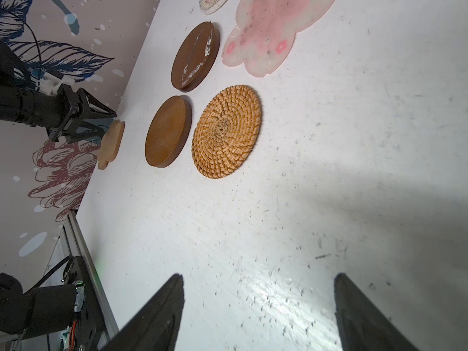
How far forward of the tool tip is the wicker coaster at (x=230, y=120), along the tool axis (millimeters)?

168

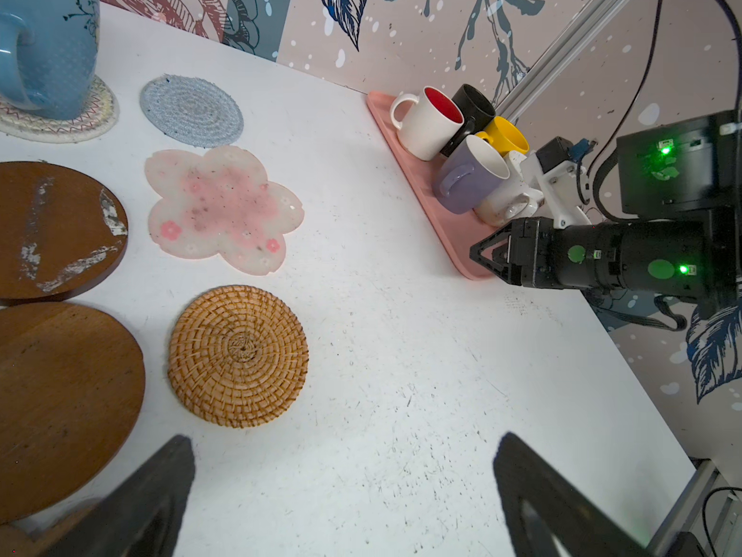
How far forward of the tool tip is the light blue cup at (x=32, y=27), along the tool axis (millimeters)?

192

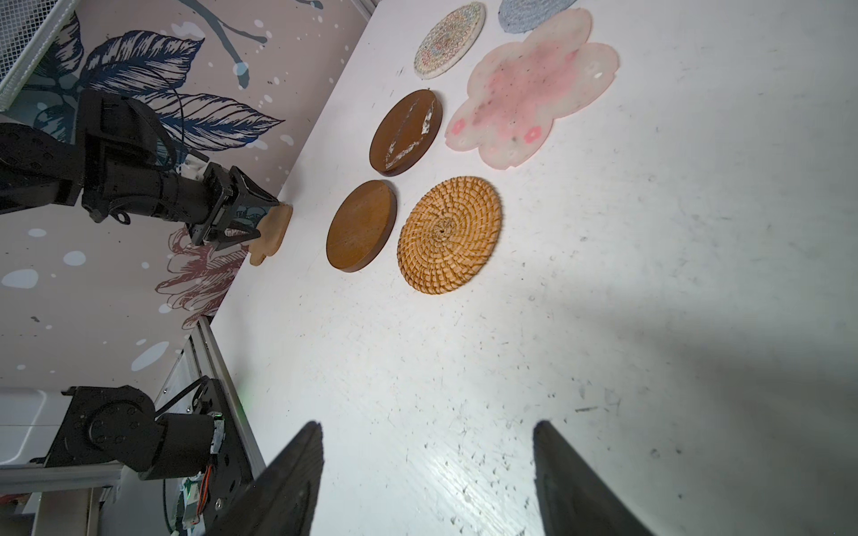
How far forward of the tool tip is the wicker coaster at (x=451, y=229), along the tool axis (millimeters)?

186

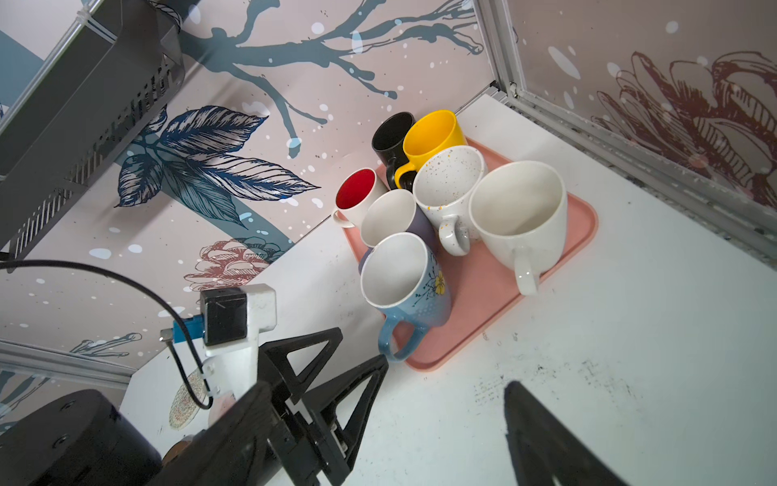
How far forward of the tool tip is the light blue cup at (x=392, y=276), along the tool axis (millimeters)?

212

